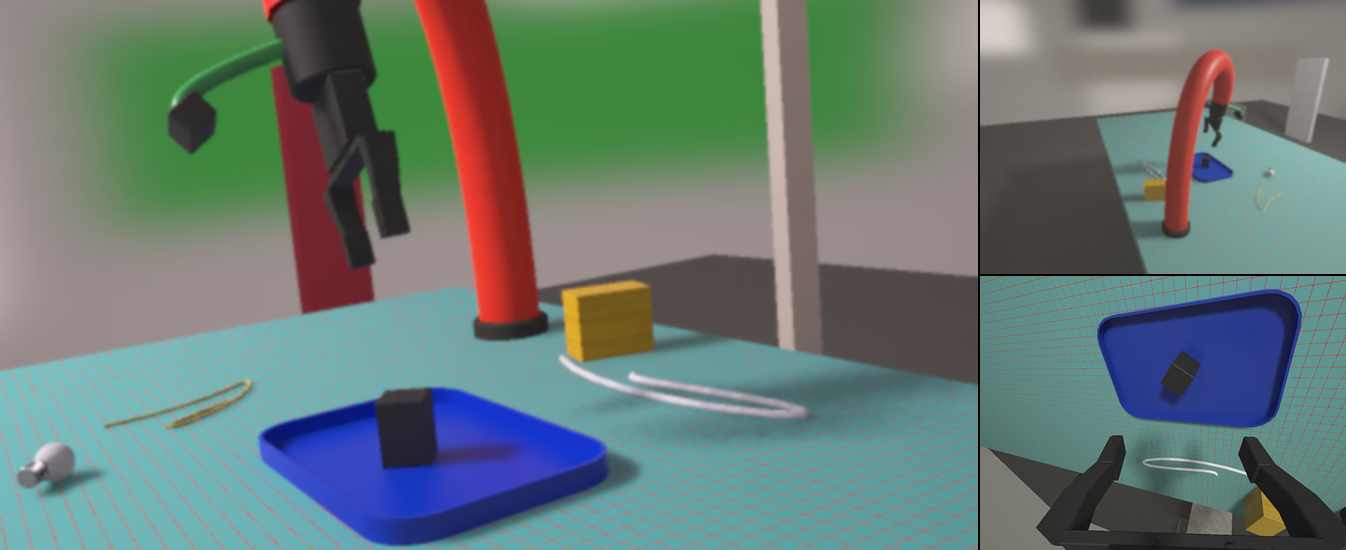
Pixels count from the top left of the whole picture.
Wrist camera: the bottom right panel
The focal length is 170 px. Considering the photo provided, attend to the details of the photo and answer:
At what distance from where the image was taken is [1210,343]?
23.3 cm

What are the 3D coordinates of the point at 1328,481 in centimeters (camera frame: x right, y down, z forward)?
(29.2, 12.2, 30.6)

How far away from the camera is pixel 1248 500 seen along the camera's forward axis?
395mm

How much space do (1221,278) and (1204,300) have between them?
30 mm

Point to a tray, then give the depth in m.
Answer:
(1224, 348), 0.231 m

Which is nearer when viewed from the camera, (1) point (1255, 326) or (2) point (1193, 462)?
(1) point (1255, 326)

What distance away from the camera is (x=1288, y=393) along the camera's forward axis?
241mm

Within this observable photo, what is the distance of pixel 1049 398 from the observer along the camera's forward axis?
44.0cm

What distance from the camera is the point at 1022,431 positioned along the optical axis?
2.018ft

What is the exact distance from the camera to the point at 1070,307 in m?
0.273

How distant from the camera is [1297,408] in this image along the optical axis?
0.248m

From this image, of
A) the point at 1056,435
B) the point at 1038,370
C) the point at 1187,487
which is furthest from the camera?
the point at 1056,435

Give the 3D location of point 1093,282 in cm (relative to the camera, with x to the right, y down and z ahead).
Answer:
(-9.6, -18.1, 23.9)

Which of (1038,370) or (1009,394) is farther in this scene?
(1009,394)

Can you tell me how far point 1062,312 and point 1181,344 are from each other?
0.204 metres

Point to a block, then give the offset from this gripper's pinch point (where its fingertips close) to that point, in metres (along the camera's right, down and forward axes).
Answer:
(1181, 373), offset (0.007, -0.076, 0.075)

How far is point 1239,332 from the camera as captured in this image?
21.5 centimetres

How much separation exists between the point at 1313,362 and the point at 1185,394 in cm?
16.8

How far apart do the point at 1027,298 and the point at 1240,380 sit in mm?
369
